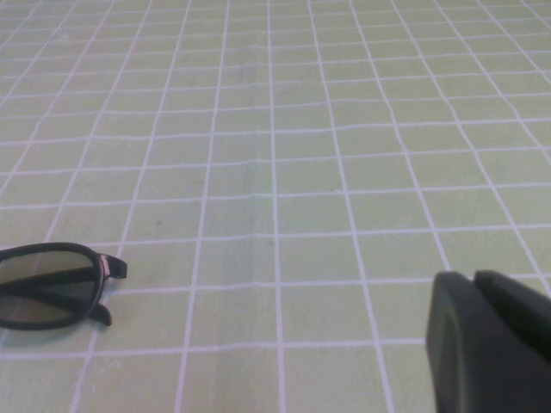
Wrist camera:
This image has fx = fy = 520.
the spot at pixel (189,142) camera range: 42.6 cm
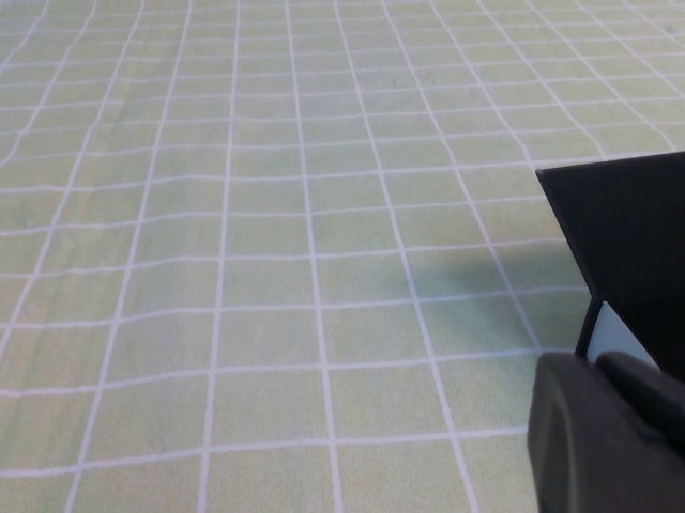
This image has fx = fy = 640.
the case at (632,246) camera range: 26.9 cm
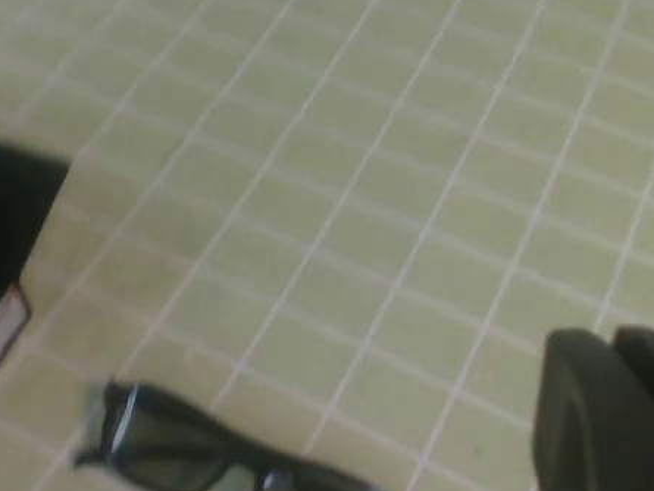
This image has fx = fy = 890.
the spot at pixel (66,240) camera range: 49.0 cm
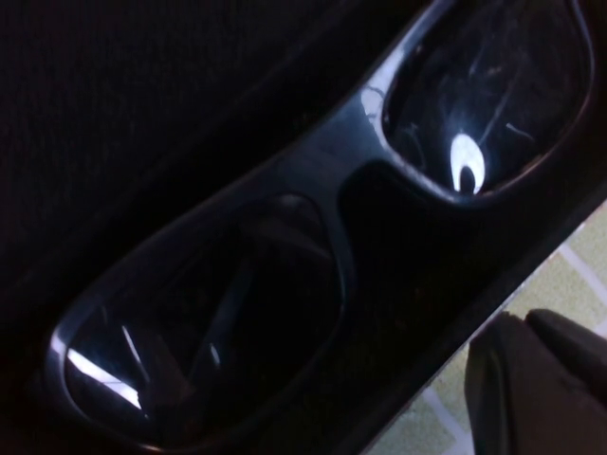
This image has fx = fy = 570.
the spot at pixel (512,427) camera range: 7.4 cm
